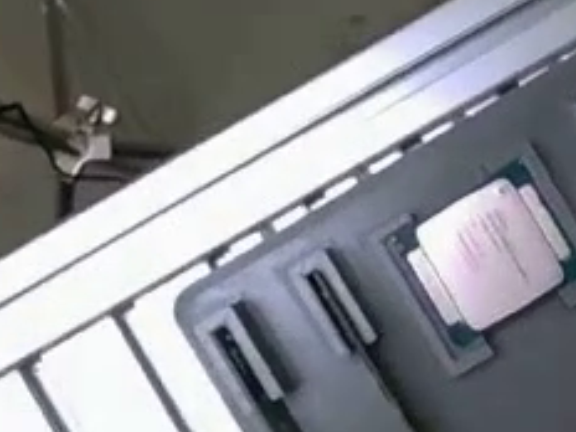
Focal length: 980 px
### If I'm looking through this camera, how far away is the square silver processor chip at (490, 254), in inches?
Around 13.0 inches

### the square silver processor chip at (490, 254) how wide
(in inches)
Around 1.9 inches

